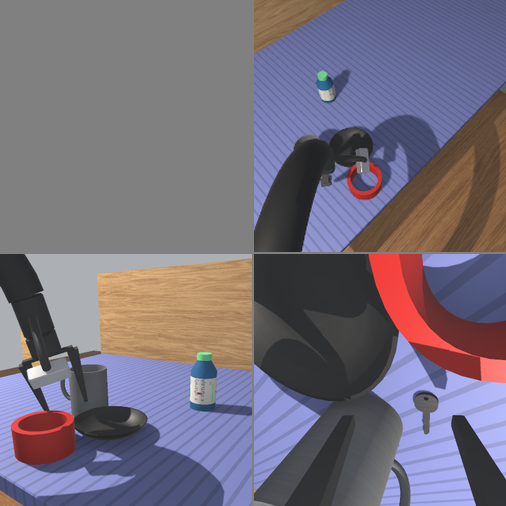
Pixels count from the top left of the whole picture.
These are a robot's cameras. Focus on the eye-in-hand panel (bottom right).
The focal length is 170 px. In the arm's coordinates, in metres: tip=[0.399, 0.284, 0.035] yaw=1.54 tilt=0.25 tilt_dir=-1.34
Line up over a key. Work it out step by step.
Key: at (426, 407)
Spot straight below the gripper: (412, 392)
Error right in the picture ≈ 0.013 m
Error up in the picture ≈ -0.012 m
Picture right, in the arm's axes = (cos(yaw), sin(yaw)) = (cos(1.54), sin(1.54)) = (0.031, 1.000)
Picture up, in the arm's axes = (-sin(yaw), cos(yaw)) = (-1.000, 0.031)
Move = error right · picture right + error up · picture up = 0.013 · (0.031, 1.000) + (-0.012) · (-1.000, 0.031) = (0.012, 0.013) m
Target = tip + move = (0.399, 0.284) + (0.012, 0.013) = (0.411, 0.297) m
Distance to move = √(0.012² + 0.013²) = 0.018 m
Lined up already (within 0.02 m)? 0.018 < 0.02, so yes
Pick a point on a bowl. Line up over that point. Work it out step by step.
Bowl: at (313, 322)
Spot straight below the gripper: (412, 392)
Error right in the picture ≈ -0.075 m
Error up in the picture ≈ 0.055 m
Picture right, in the arm's axes = (cos(yaw), sin(yaw)) = (cos(1.54), sin(1.54)) = (0.031, 1.000)
Picture up, in the arm's axes = (-sin(yaw), cos(yaw)) = (-1.000, 0.031)
Move = error right · picture right + error up · picture up = -0.075 · (0.031, 1.000) + 0.055 · (-1.000, 0.031) = (-0.057, -0.073) m
Target = tip + move = (0.399, 0.284) + (-0.057, -0.073) = (0.342, 0.211) m
Distance to move = √((-0.057)² + (-0.073)²) = 0.093 m
Lined up already (within 0.02 m)? 0.093 ≥ 0.02, so no
